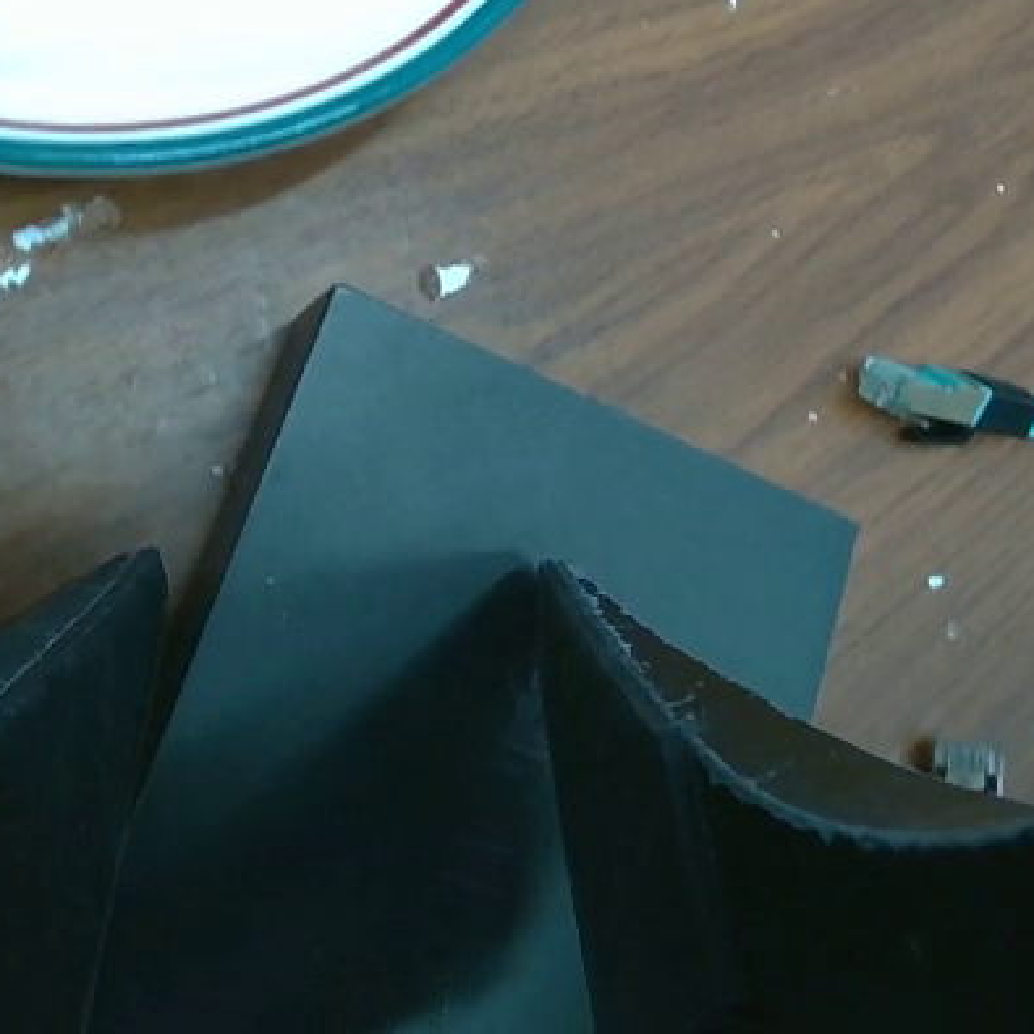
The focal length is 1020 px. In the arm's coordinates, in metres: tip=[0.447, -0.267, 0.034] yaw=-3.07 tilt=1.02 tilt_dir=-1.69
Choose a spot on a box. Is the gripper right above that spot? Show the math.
Box: at (543, 459)
Where the gripper would land: (347, 582)
Error right in the picture ~ 0.030 m
Error up in the picture ~ 0.019 m
Picture right, in the arm's axes = (cos(yaw), sin(yaw)) = (cos(-3.07), sin(-3.07)) = (-0.997, -0.072)
Picture up, in the arm's axes = (-sin(yaw), cos(yaw)) = (0.072, -0.997)
Move = error right * picture right + error up * picture up = 0.030 * (-0.997, -0.072) + 0.019 * (0.072, -0.997) = (-0.029, -0.021) m
Goal = tip + move = (0.447, -0.267) + (-0.029, -0.021) = (0.418, -0.288) m
Distance to move = sqrt((-0.029)**2 + (-0.021)**2) = 0.036 m
Lined up (within 0.02 m)? 0.036 >= 0.02, so no
